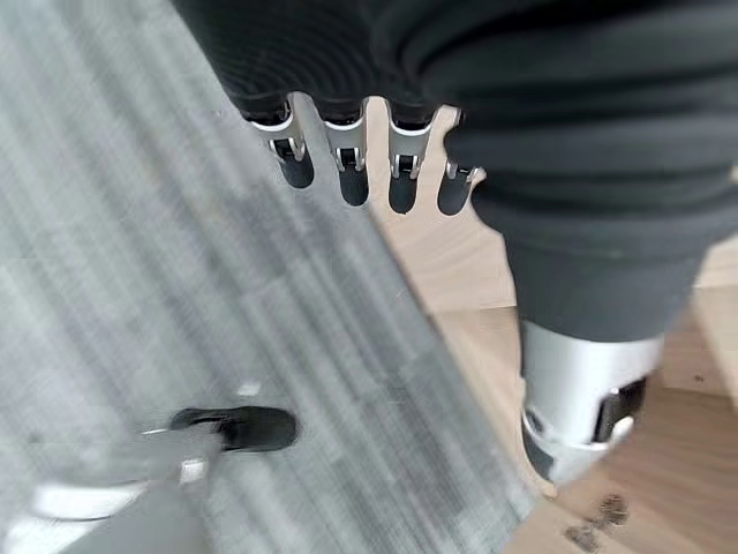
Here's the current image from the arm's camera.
Checking: how far is the surface at (544, 306) from my camera right now (centimetres)? Tell me briefly. Measured from the camera, the surface at (544, 306) is 6.8 cm away.
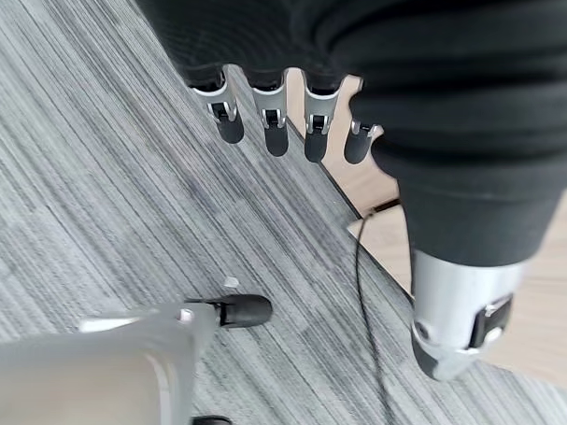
Checking: how far is the surface at (264, 53) from my camera right now (centimetres)? Tell me briefly. Measured from the camera, the surface at (264, 53) is 7.8 cm away.
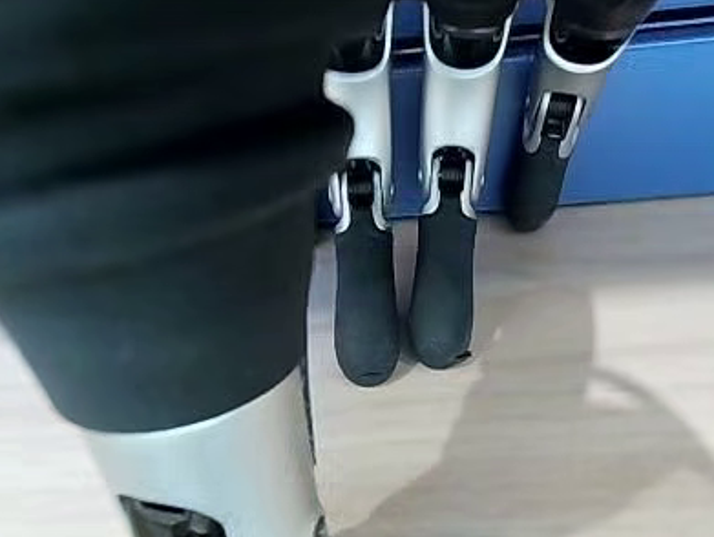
Checking: how far is the surface at (203, 421) from my camera right now (centimetres)? Tell me briefly. Measured from the camera, the surface at (203, 421) is 6.8 cm away.
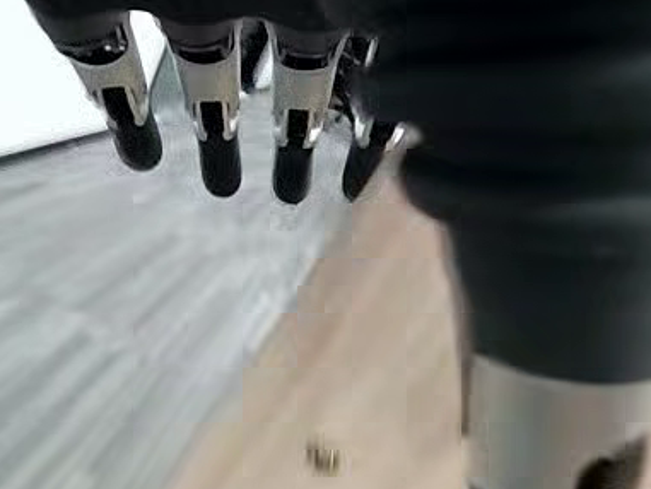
Checking: how far is the surface at (375, 443) from my camera right now (centimetres)? Tell me briefly. Measured from the camera, the surface at (375, 443) is 13.7 cm away.
